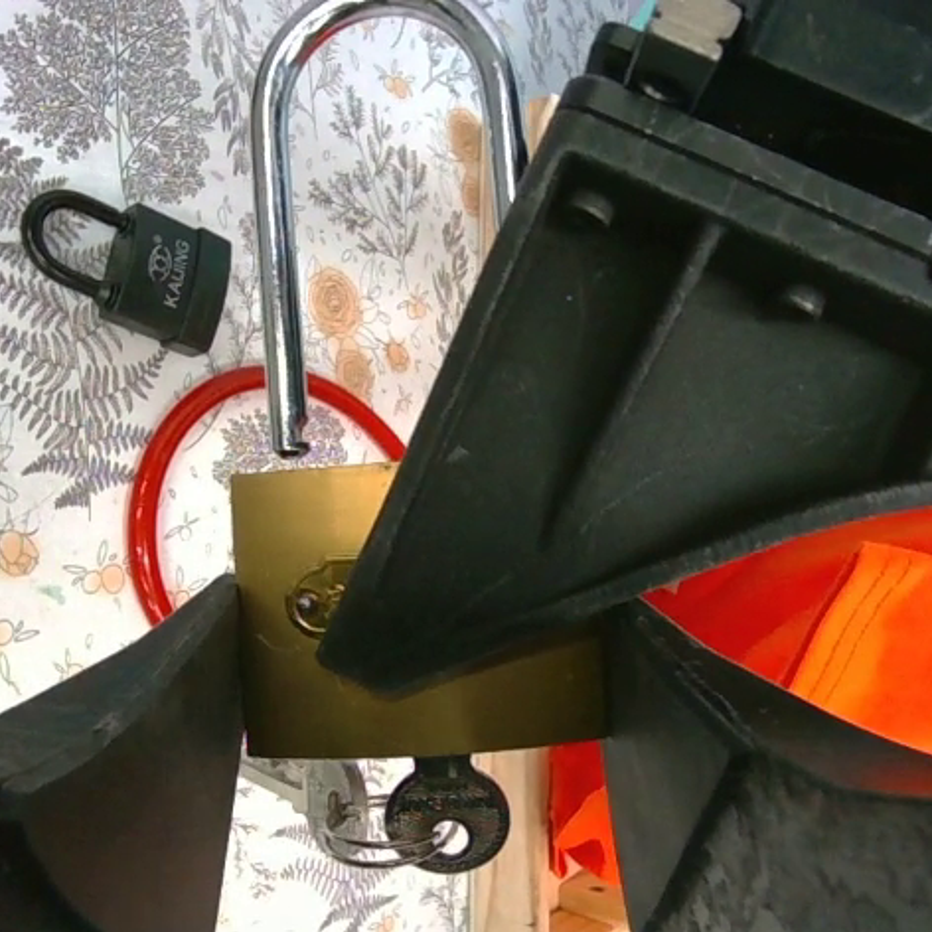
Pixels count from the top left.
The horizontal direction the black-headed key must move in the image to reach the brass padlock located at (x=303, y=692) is left.
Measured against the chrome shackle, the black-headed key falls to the right in the image.
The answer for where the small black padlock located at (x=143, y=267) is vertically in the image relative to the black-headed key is up.
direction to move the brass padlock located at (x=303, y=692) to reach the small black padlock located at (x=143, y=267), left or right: left
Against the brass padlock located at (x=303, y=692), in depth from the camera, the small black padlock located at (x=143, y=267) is farther.
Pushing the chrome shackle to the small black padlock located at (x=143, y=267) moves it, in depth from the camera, farther
